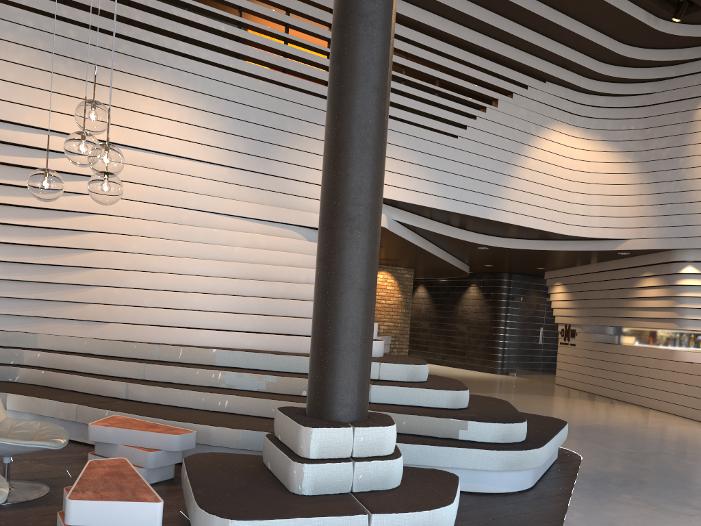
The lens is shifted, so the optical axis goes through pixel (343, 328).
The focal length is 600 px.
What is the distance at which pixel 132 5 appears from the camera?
6.17 m

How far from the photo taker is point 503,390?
39.9 feet

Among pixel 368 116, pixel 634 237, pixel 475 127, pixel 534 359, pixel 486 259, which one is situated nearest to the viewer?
pixel 368 116

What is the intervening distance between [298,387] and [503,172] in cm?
546

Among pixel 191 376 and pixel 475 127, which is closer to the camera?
pixel 191 376

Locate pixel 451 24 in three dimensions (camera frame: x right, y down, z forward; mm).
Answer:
(1468, -4132, 8207)

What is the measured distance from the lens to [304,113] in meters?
7.21

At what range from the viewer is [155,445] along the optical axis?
442 cm

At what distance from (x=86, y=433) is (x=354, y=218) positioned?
345 cm

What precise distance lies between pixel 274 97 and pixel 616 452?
557 centimetres

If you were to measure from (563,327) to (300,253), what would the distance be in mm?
9107

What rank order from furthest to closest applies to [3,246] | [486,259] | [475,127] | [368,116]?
[486,259] > [475,127] > [3,246] > [368,116]

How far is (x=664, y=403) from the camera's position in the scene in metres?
10.5

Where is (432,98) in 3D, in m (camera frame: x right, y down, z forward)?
(1.22, -3.15, 8.28)

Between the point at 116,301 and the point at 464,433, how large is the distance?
3.68m

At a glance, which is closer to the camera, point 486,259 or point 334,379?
point 334,379

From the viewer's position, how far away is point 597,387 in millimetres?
12581

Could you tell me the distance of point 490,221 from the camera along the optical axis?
30.3ft

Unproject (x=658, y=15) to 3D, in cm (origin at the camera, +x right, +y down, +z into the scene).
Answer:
(456, -453, 874)

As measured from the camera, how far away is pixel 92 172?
5.99m

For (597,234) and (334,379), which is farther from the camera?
(597,234)

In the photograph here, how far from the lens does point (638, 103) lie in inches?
388

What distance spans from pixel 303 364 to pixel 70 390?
7.77 feet
